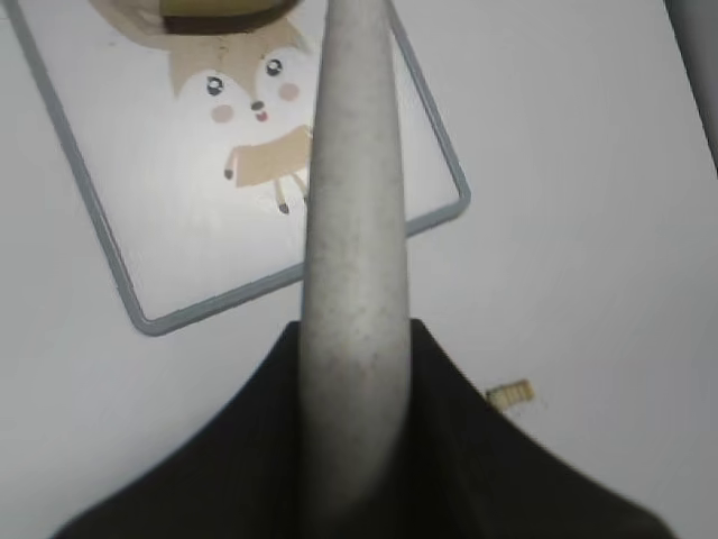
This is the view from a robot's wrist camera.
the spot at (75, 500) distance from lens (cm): 31.3
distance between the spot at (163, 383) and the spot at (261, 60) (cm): 20.4
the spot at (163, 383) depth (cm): 32.5
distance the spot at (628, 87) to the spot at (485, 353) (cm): 21.1
